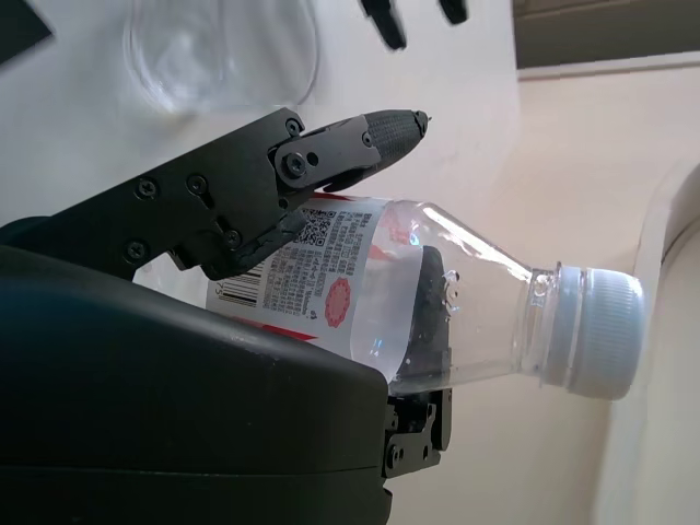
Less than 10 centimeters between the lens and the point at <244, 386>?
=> yes
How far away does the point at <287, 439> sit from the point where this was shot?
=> Maybe 6.8 centimeters.
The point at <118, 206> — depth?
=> Depth: 7.2 centimeters.
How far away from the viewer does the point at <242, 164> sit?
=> Somewhere near 8.6 centimeters.
